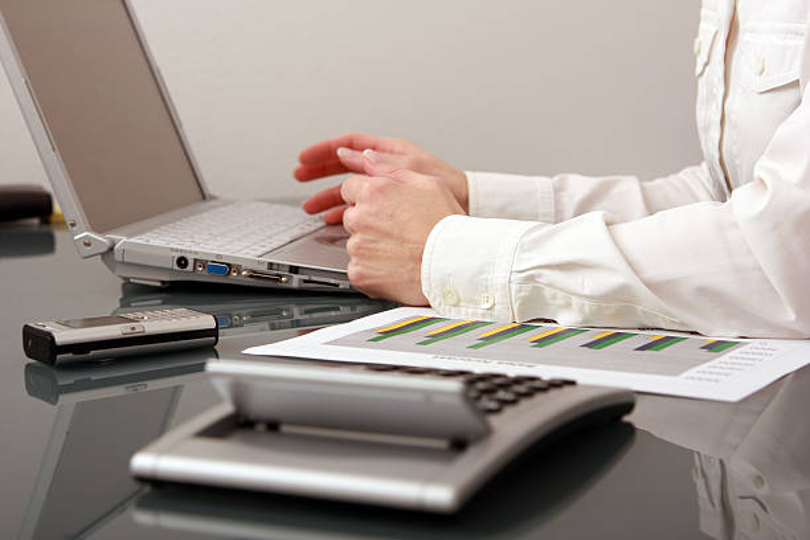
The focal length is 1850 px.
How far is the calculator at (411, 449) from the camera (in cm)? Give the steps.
Edge pixels: (130, 471), (633, 395)
Real size: about 28.0 cm
Size in the image = sqrt((633 - 130)^2 + (471 - 395)^2) = 509 px
Distance = focal length * real size / size in the image = 1850 * 28.0 / 509 = 101.8 cm
